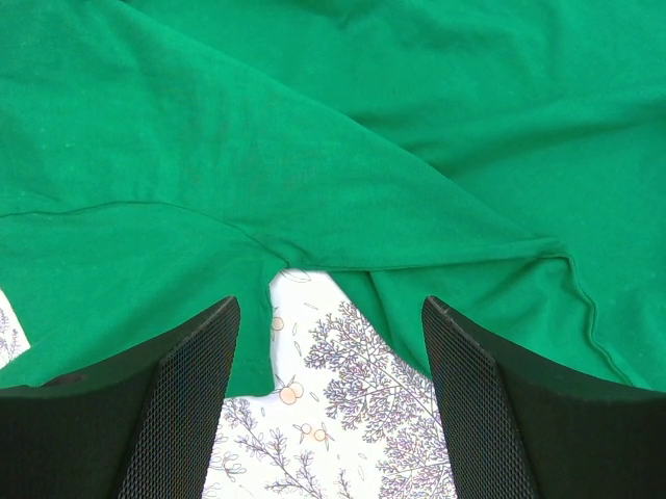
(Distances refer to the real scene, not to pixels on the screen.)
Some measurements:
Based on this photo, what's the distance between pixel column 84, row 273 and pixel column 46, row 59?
138 millimeters
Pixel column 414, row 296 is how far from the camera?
244 millimeters
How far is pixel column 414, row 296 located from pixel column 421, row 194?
62 millimeters
